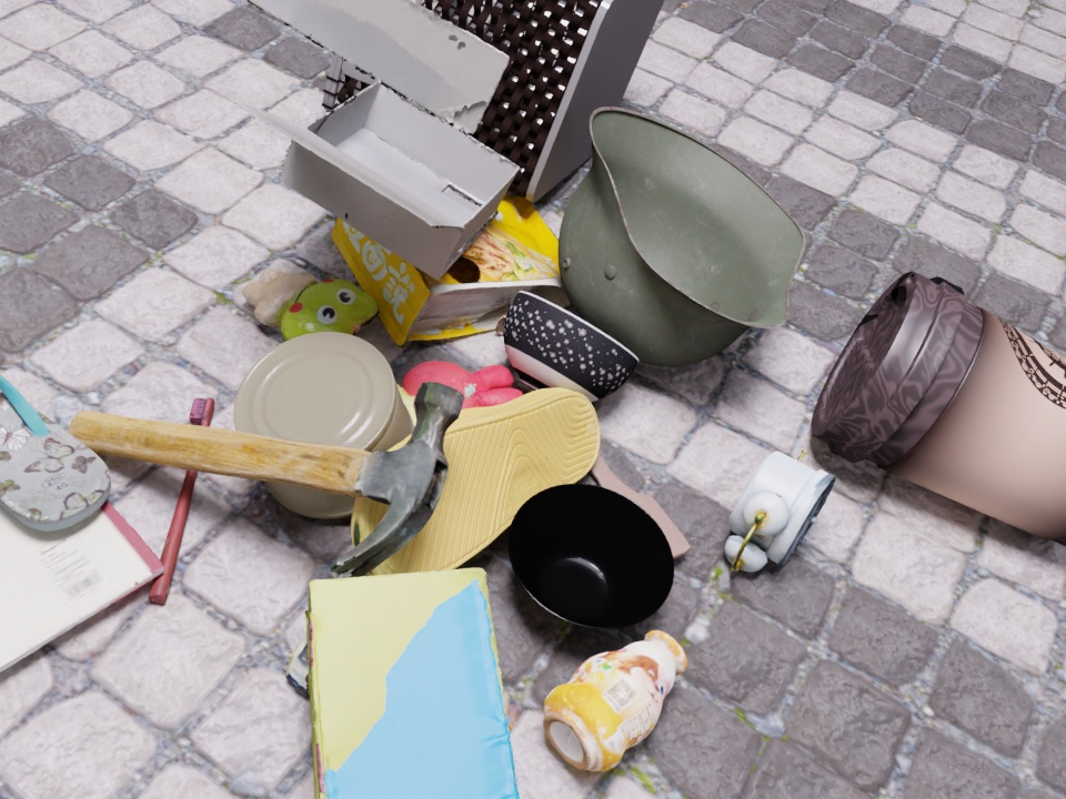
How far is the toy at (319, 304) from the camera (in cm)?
91.5
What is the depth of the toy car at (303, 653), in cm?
71.7
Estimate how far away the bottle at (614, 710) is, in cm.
69.5
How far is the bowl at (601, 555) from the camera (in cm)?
76.2
